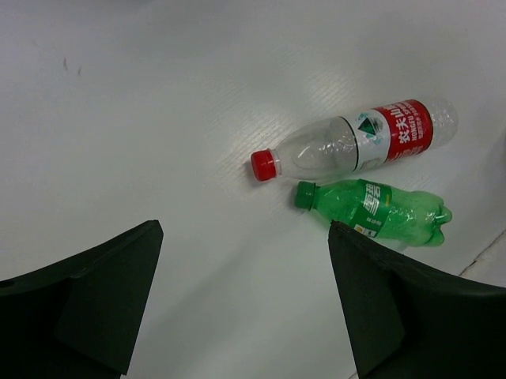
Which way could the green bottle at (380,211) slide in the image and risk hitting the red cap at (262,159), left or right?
left
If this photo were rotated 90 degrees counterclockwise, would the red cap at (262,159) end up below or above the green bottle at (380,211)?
below
